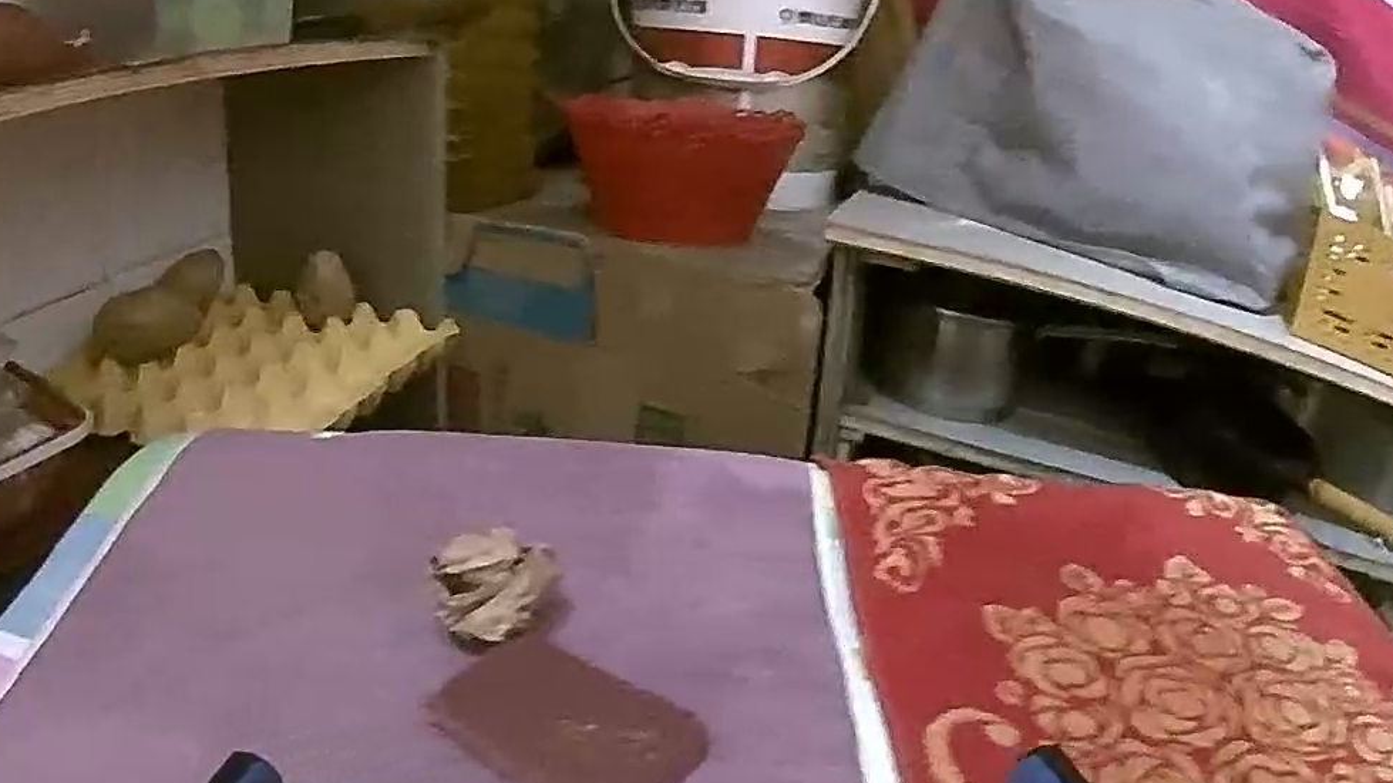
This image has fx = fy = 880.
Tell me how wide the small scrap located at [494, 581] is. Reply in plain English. The small scrap located at [494, 581] is approximately 1.8 inches in width.
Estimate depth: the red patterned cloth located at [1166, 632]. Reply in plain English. From the viewpoint of this photo, the red patterned cloth located at [1166, 632] is 14.3 inches away.
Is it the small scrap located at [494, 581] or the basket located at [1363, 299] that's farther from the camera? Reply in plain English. For the small scrap located at [494, 581] versus the basket located at [1363, 299], the deeper object is the basket.
